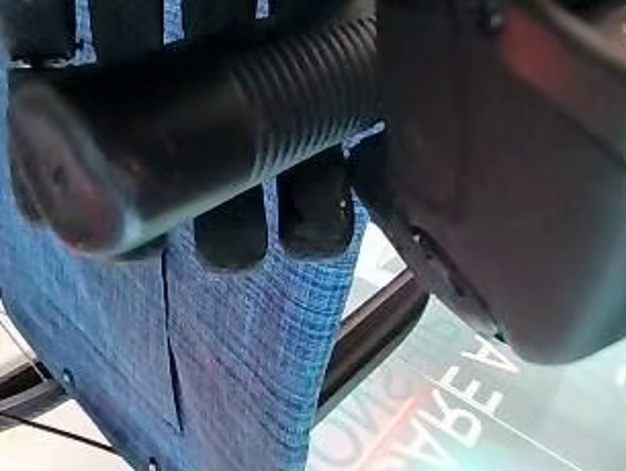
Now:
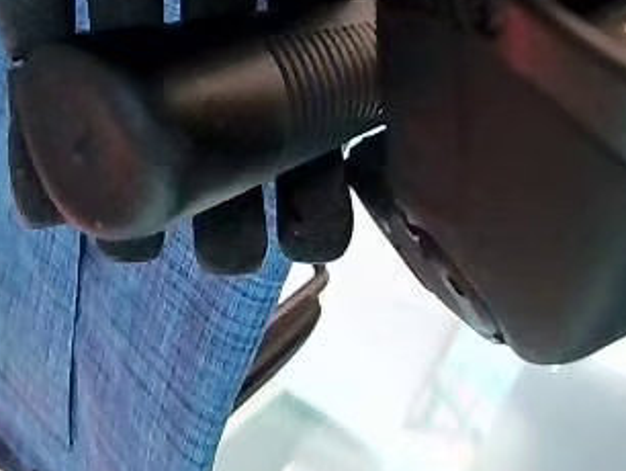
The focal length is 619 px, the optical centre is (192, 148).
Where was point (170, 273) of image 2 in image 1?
hidden
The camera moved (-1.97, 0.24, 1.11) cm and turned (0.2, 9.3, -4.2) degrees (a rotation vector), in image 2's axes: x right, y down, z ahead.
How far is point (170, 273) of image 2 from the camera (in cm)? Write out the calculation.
In image 1: hidden, so can't triangulate
Depth by eye: about 27.5 cm
